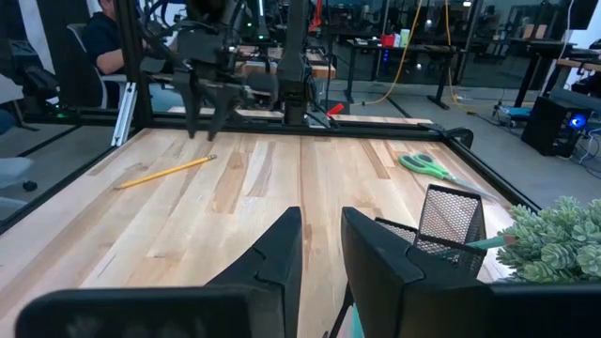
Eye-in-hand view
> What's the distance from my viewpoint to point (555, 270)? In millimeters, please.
Roughly 224 mm.
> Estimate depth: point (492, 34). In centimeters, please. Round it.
Roughly 411 cm.
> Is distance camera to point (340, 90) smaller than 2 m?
No.
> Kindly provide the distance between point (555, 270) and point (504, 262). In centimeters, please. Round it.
Roughly 5 cm.
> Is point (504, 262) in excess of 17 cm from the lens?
Yes.
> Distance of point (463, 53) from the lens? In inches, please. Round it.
Roughly 165 in.
